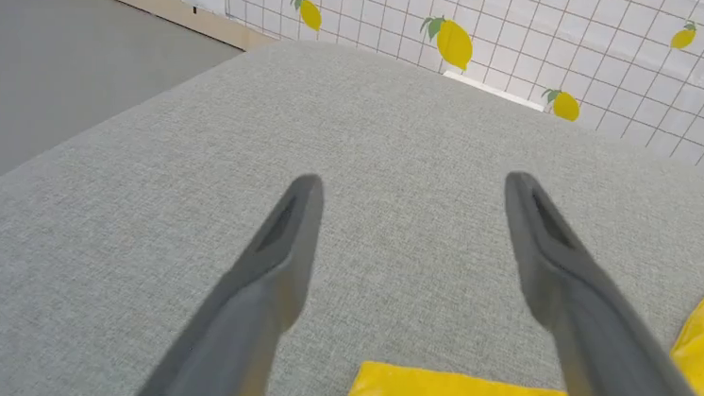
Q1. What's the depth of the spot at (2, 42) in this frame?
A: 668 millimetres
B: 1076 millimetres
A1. B

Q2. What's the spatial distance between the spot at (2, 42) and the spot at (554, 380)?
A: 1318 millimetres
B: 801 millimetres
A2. A

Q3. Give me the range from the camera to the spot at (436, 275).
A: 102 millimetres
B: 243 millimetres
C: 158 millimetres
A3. B

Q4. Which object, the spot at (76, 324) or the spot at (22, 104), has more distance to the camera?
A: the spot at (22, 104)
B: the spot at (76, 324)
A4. A

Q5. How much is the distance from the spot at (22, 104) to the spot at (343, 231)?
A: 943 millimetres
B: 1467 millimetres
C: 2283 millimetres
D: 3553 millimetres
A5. A

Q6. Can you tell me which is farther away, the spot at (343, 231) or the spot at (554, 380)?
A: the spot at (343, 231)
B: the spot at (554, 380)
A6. A

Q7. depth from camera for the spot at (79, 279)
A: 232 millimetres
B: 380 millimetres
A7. A

